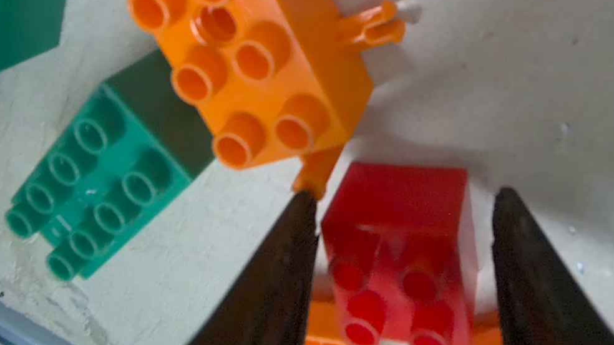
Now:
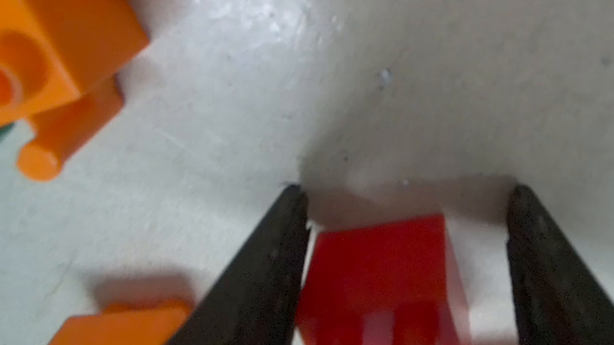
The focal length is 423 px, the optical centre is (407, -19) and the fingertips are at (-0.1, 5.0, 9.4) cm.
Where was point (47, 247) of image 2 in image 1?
[249, 233]
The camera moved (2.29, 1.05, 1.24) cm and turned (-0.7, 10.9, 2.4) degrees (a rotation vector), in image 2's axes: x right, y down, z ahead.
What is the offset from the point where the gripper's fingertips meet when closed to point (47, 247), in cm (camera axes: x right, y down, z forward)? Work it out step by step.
In image 1: (249, 233)
Lens distortion: small
Corrected for the turn = (249, 233) rotated by (0.7, -10.9, -2.4) degrees = (163, 258)
Disparity in x = 163 - 47 = 116 px
Pixels from centre = 163 - 407 = -244 px
Depth = (focal length * move right - pixels from centre * move ahead) / disparity = (423 * 2.29 - (-244) * 1.24) / 116 = (968.67 - (-302.56)) / 116 = 1271.23 / 116 = 11.0 cm
Right of the camera ≈ -9.4 cm
Down from the camera ≈ 6.6 cm
Offset = (right, down, depth) - fingertips = (-9.4, 6.6, 11.0) - (-0.1, 5.0, 9.4) = (-9.3, 1.6, 1.6) cm
If I closed now, would that point be between the fingertips? no
